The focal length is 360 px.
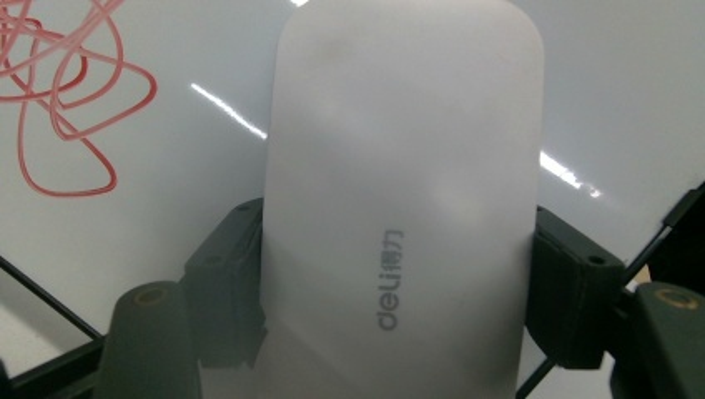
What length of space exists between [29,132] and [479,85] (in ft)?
0.451

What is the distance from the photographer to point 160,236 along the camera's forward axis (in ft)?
0.376

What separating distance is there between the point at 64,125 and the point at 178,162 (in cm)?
4.0

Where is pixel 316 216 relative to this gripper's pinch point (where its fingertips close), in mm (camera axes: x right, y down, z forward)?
(-16, -3, -35)

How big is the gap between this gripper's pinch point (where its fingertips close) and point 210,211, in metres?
0.053

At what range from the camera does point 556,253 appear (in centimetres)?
7.2

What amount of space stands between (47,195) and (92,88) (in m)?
0.038

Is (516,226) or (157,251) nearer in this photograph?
(516,226)

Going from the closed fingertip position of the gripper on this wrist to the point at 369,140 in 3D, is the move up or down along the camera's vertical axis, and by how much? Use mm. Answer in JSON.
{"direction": "up", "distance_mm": 19}

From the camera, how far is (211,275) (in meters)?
0.067

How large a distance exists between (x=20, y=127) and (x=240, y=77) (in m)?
0.075

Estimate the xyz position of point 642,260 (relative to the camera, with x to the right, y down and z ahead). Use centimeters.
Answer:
(8.4, 1.8, 10.3)

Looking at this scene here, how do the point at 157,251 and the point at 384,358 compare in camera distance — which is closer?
the point at 384,358

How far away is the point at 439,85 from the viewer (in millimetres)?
77

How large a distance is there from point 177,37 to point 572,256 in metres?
0.121

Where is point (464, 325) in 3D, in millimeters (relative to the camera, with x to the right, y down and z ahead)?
(24, 27, 78)

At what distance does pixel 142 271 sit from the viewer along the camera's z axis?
11.6 cm

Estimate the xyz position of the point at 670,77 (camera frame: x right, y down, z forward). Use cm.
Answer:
(8.9, -3.4, 10.1)

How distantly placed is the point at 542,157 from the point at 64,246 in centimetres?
15.3

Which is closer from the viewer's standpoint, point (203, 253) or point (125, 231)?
point (203, 253)

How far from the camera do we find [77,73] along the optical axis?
0.114 m

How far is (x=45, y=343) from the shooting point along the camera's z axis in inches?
5.23

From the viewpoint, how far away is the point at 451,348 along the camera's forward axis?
0.078 metres

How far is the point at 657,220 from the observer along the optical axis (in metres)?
0.102

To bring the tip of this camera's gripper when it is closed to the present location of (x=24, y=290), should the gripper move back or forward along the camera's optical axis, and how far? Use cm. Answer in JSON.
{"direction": "forward", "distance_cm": 2.7}
